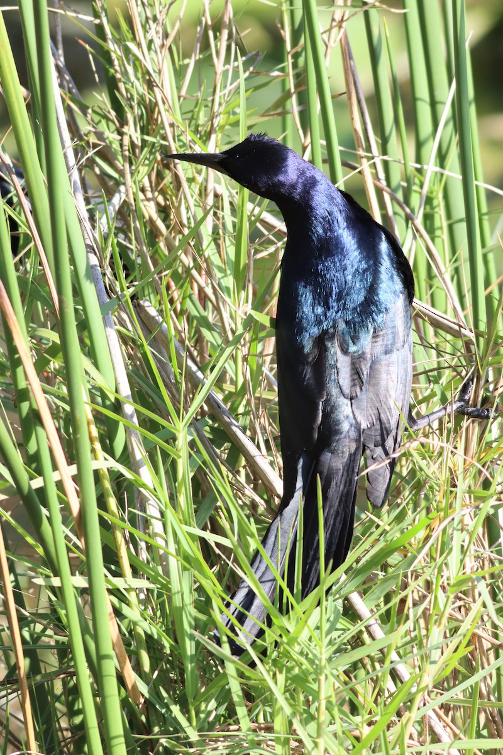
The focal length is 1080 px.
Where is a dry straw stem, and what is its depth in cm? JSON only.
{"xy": [113, 339], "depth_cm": 67.4}
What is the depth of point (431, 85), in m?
0.825
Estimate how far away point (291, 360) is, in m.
0.762
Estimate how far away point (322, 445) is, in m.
0.738
